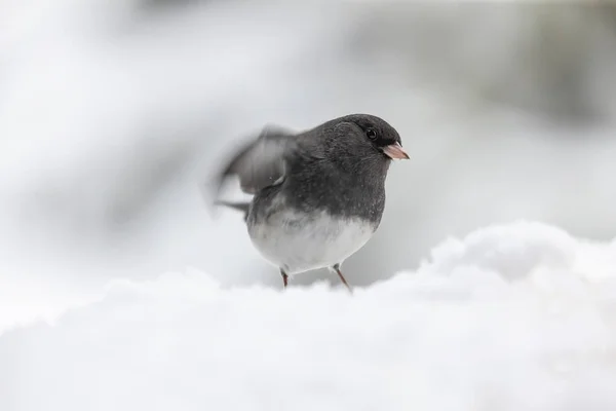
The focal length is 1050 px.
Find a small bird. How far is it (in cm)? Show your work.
Position in the image: (314, 190)
Edges: (251, 237), (394, 131)
Size in pixels = √((394 - 251)² + (237 - 131)²) = 178 px
Actual size ≈ 8.3 cm
Depth = focal length · actual size / size in pixels = 1050 · 8.3 / 178 = 49.0 cm
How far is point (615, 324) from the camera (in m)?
0.36
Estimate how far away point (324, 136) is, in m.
0.50
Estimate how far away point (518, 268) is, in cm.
42.3
